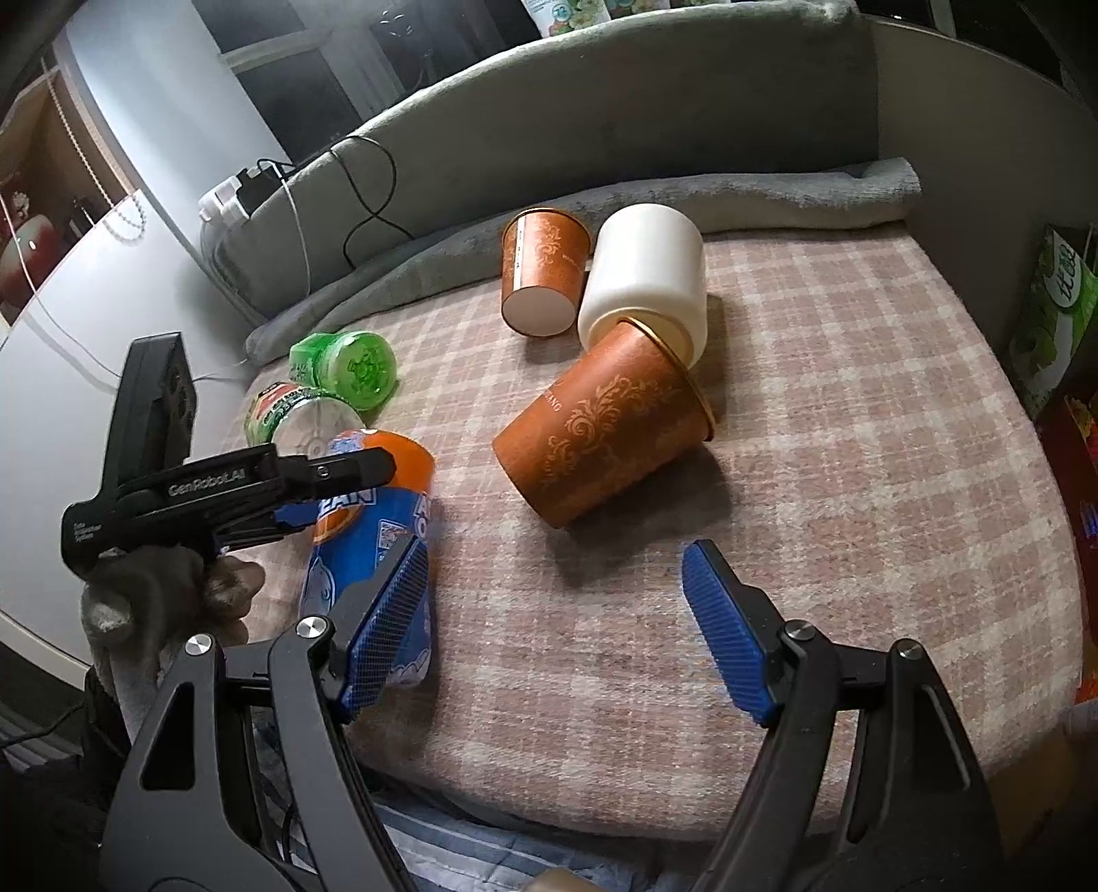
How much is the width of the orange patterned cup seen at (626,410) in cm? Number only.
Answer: 5.5
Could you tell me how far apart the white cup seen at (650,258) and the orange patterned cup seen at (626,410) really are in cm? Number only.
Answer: 9.4
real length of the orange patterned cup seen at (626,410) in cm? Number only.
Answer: 8.3
